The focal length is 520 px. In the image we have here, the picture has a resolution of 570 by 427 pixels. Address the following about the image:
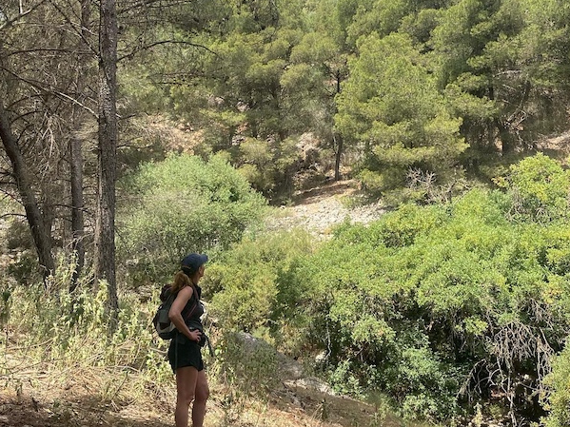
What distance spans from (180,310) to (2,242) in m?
16.1

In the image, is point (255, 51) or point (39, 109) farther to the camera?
point (255, 51)

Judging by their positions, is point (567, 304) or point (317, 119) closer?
point (567, 304)

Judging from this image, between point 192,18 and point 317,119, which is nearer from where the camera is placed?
point 192,18

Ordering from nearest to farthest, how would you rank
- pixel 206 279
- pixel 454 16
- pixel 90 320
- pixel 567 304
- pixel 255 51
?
pixel 90 320 → pixel 567 304 → pixel 206 279 → pixel 454 16 → pixel 255 51

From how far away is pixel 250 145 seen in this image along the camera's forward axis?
2254cm

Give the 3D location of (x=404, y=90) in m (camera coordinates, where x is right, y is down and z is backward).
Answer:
(4.09, -4.18, -17.28)

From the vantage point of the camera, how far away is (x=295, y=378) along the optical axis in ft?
25.8

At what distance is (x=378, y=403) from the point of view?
8250 millimetres

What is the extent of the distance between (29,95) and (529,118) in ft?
58.8

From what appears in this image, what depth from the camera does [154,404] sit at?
3.82 m

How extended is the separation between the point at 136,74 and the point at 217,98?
53.9 ft

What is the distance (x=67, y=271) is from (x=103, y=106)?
1861 millimetres

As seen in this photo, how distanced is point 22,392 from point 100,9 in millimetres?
3853

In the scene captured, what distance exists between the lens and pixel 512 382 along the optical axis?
339 inches

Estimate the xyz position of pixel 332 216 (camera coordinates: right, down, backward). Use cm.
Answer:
(188, 10, -2027)

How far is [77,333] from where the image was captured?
398cm

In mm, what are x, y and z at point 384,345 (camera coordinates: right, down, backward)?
(1753, 2307, -9111)

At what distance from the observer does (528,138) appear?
18.4 metres

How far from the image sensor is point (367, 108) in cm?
1821

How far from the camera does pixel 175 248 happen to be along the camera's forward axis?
14.5m

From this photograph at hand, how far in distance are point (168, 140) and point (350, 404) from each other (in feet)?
15.3

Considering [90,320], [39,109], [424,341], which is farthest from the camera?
[424,341]
